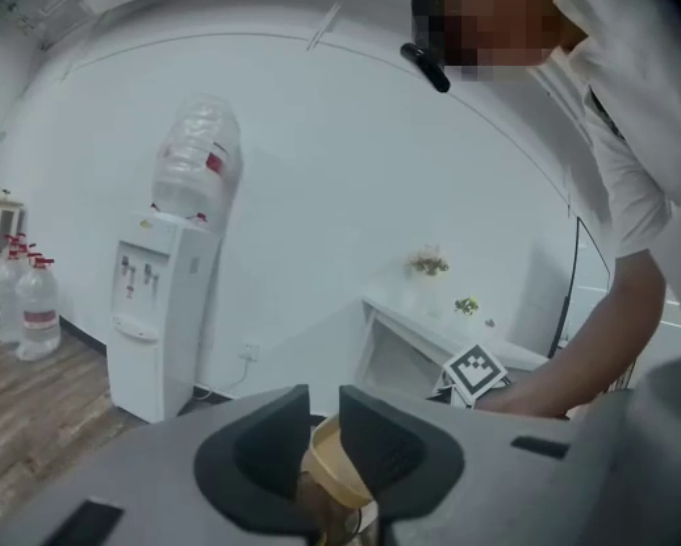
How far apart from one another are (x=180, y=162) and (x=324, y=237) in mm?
637

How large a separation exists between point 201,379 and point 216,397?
12.2cm

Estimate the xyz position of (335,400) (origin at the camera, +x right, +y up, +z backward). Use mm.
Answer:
(-15, -668, -916)

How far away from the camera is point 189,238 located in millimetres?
551

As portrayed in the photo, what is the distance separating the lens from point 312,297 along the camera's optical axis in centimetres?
87.6

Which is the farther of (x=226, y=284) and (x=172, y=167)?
(x=226, y=284)

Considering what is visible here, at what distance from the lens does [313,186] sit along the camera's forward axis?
86.2 centimetres

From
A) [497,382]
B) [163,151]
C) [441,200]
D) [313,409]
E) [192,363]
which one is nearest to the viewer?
[497,382]

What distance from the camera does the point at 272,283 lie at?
838mm

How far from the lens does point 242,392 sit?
818mm

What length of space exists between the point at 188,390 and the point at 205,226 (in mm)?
780

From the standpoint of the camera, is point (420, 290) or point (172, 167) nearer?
point (172, 167)

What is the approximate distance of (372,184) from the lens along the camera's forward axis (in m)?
0.917

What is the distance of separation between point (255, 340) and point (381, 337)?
613 mm

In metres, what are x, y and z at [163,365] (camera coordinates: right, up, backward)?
(-0.619, -0.317, -0.497)

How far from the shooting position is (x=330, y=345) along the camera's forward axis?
90.0cm

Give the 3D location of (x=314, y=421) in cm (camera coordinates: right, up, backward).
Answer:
(-12.5, -79.1, -88.2)

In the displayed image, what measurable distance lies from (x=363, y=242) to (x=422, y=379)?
2.777 feet

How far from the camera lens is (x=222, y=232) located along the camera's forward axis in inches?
30.91

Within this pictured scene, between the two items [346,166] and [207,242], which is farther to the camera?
[346,166]

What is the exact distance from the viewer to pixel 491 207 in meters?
1.078

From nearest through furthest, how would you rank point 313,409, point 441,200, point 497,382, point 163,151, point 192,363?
1. point 497,382
2. point 163,151
3. point 192,363
4. point 313,409
5. point 441,200

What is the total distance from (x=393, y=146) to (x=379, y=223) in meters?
0.429
